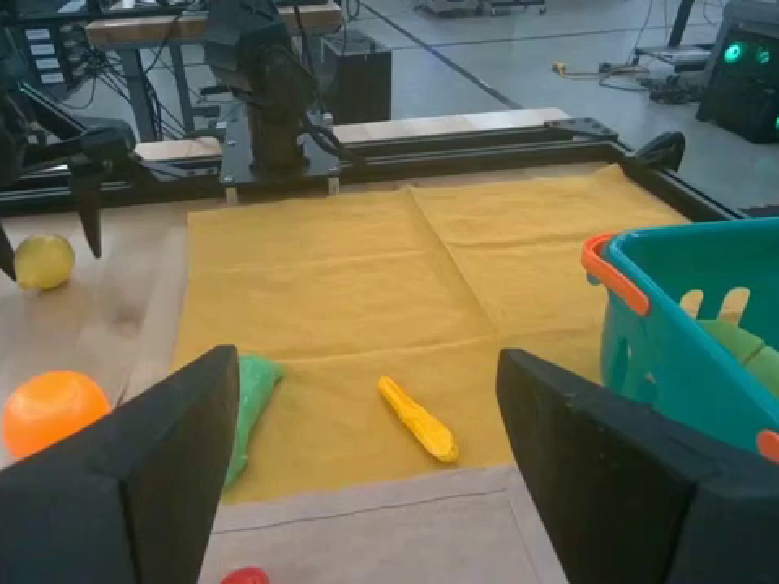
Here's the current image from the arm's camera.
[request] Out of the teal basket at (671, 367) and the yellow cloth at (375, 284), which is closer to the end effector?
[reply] the teal basket
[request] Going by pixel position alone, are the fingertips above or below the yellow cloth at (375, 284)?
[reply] below
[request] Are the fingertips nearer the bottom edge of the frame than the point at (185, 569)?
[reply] no
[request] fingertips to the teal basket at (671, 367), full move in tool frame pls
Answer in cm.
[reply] 13.7 centimeters right, 5.4 centimeters down, 10.2 centimeters forward
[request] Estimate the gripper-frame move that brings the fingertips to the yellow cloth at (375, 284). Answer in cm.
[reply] 2.8 centimeters right, 8.5 centimeters down, 28.7 centimeters forward
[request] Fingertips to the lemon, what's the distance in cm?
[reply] 37.8 centimeters
